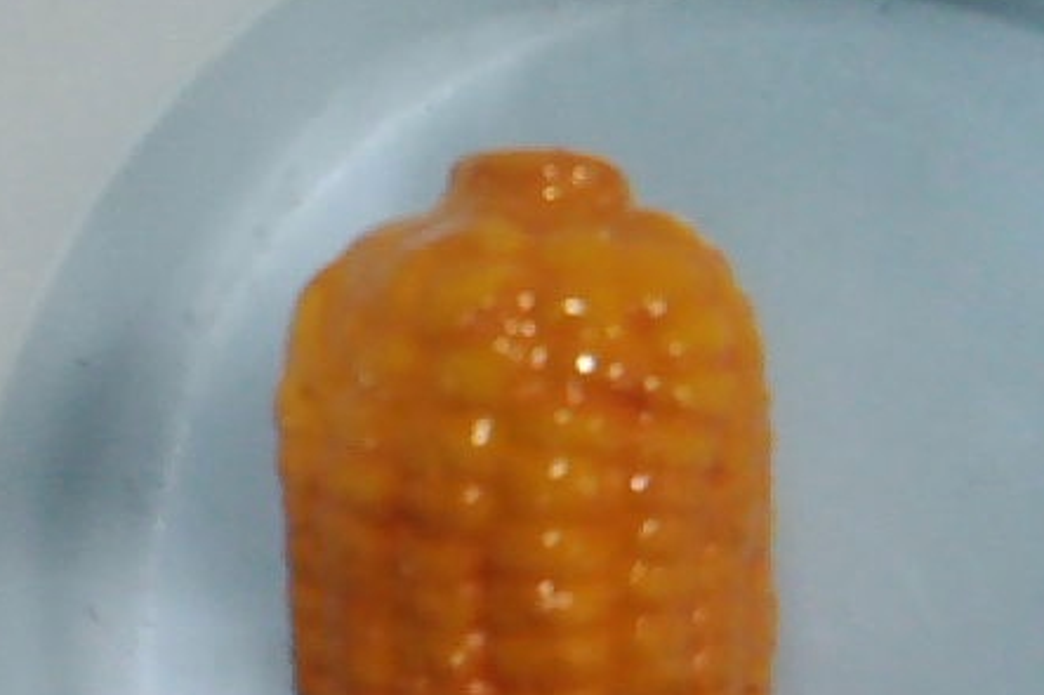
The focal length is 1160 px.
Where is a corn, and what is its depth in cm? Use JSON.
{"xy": [524, 408], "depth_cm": 8.8}
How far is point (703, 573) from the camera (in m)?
0.095
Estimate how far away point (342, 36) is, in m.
0.134
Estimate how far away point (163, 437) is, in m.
0.143
